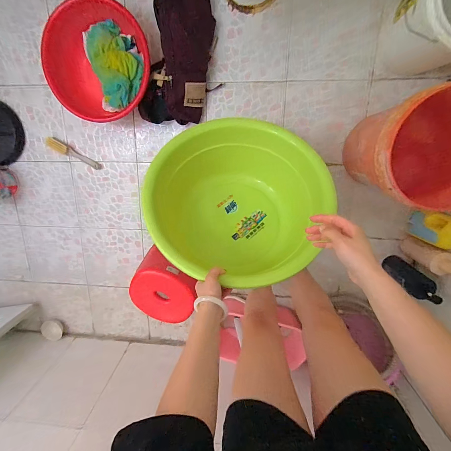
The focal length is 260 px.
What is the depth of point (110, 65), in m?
0.880
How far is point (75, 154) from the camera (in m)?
1.077
